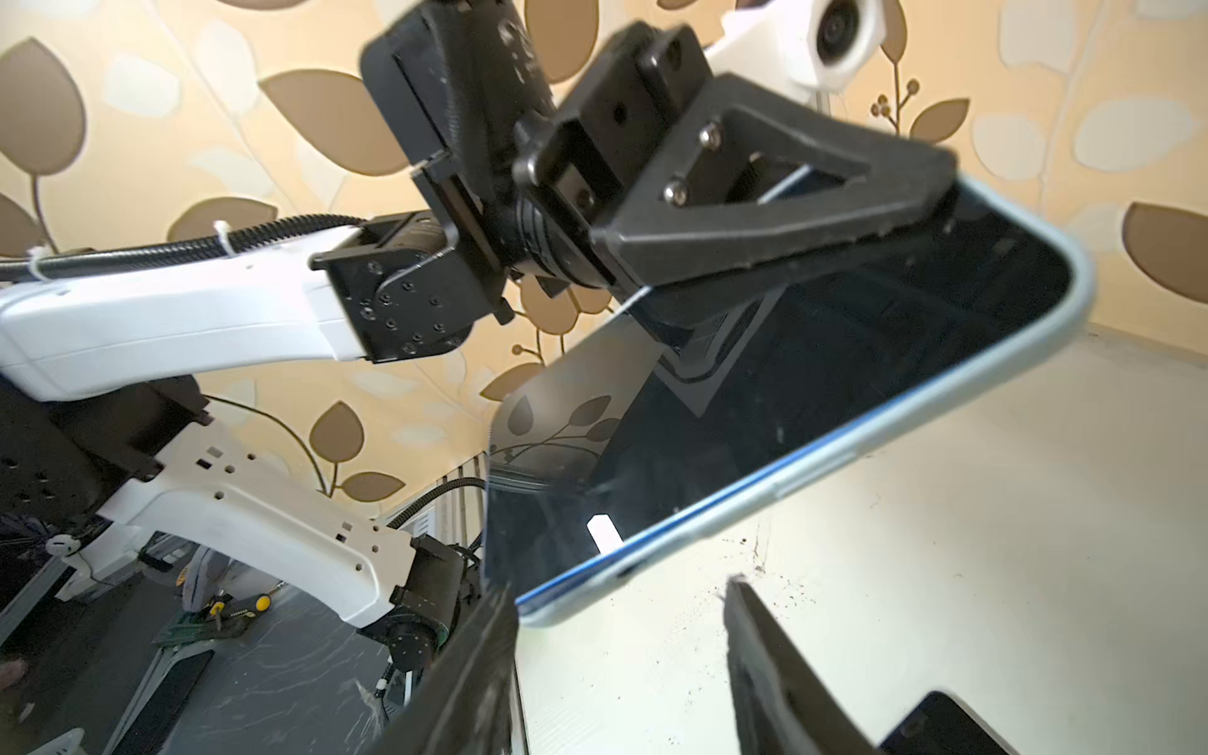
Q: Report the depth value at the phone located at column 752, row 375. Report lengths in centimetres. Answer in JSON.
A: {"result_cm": 10.1}
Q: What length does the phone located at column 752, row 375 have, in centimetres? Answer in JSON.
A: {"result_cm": 14.9}
